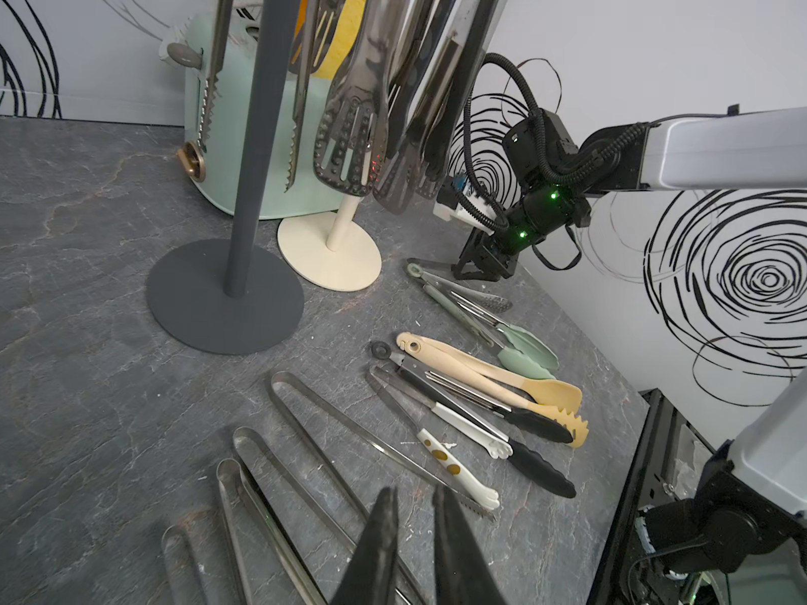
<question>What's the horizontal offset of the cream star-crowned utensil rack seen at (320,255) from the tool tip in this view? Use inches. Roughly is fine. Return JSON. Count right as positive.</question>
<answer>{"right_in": -5}</answer>
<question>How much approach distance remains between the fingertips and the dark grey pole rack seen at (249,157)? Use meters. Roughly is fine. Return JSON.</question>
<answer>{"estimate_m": 0.20}</answer>
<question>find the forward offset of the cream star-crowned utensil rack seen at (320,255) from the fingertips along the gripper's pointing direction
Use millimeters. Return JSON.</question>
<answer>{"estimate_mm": 350}</answer>
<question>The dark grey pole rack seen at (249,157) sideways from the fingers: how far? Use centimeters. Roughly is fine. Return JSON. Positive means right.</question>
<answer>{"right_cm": -12}</answer>
